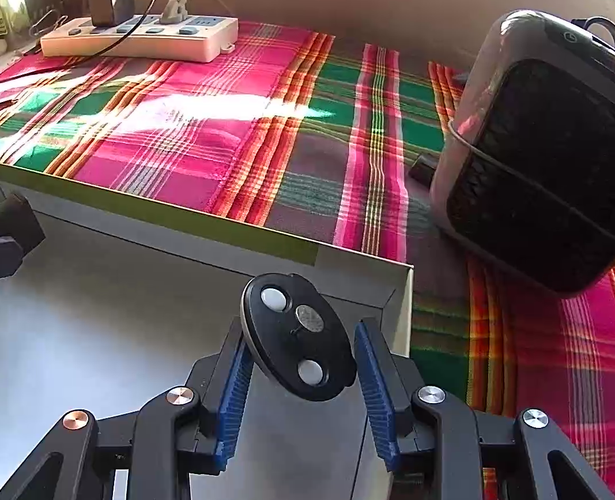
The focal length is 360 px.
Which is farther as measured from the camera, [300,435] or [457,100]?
[457,100]

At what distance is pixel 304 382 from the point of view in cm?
10.2

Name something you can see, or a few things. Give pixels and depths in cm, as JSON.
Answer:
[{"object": "black grille", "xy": [562, 164], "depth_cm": 11.9}, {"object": "black oval disc", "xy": [297, 342], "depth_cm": 10.8}]

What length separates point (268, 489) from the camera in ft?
0.356

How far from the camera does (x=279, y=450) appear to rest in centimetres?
11.8

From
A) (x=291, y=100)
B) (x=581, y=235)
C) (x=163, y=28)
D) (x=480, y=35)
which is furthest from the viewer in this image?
(x=480, y=35)

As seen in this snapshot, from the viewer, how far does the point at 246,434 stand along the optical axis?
12.0 centimetres

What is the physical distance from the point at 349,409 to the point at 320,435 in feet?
0.051

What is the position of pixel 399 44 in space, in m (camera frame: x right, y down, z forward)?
(0.124, -0.272, 0.403)

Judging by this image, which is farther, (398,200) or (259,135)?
(259,135)

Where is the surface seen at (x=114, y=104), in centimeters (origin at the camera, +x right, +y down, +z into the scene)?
(-15.4, -11.6, 23.7)

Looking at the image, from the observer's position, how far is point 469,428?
0.066m

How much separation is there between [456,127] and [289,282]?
0.111m

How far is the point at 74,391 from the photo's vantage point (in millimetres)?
116

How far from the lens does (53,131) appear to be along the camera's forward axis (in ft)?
0.697

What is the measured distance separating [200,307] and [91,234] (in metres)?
0.075

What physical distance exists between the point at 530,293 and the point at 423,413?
0.476ft

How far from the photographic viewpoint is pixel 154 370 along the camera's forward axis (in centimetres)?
12.9
